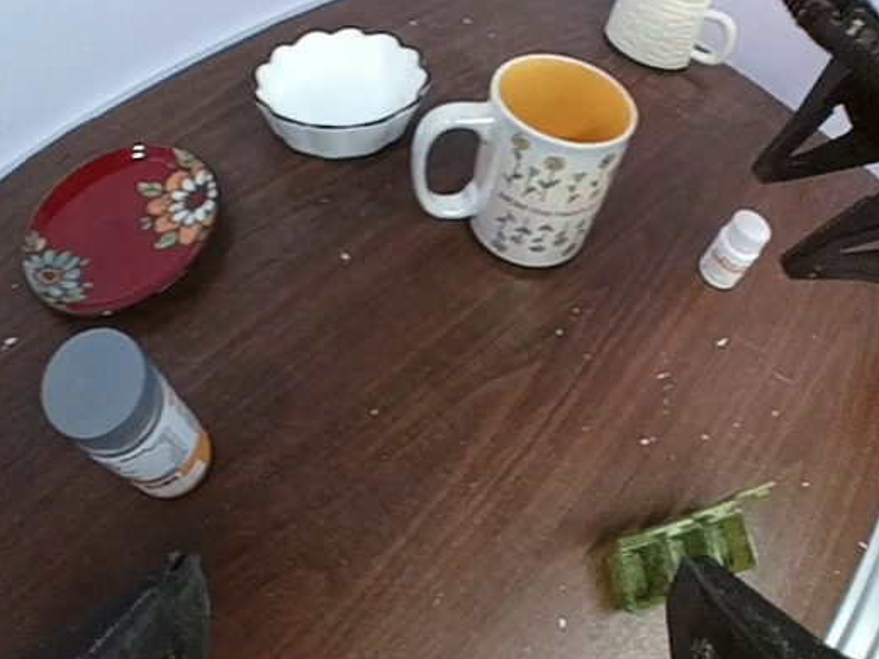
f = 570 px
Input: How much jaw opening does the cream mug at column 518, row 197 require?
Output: 112 millimeters or so.
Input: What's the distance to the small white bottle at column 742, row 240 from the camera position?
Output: 359 millimeters, roughly.
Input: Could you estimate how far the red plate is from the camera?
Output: Approximately 372 millimeters.
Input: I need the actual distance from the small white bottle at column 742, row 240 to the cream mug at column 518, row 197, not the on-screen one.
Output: roughly 167 millimeters
